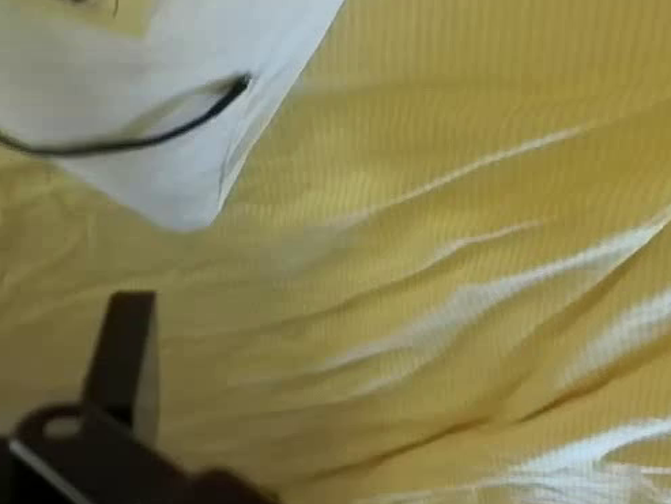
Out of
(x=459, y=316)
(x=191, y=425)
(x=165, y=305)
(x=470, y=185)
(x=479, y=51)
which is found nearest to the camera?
(x=479, y=51)

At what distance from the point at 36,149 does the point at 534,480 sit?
2.532ft

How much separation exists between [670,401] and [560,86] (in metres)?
0.45

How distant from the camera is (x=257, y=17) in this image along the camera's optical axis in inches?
20.48

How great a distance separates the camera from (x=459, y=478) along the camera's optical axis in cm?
123.7

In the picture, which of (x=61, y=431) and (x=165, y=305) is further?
(x=165, y=305)

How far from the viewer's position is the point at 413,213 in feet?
2.69

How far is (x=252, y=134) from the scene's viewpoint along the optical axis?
0.66 metres

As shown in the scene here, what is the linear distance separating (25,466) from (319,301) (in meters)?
0.89

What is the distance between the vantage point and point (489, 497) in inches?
49.89

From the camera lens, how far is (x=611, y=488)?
1169 mm

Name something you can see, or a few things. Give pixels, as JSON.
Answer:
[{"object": "black cord", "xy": [75, 149]}]

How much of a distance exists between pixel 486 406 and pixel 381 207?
14.60 inches

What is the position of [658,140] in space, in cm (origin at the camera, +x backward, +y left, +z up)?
(-67.4, -21.0, 7.4)

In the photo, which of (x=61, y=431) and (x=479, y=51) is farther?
(x=479, y=51)

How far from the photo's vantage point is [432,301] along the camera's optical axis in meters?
0.93

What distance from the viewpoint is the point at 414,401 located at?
1.13 meters

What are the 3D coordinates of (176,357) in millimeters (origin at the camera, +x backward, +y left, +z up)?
(-1210, 195, -128)
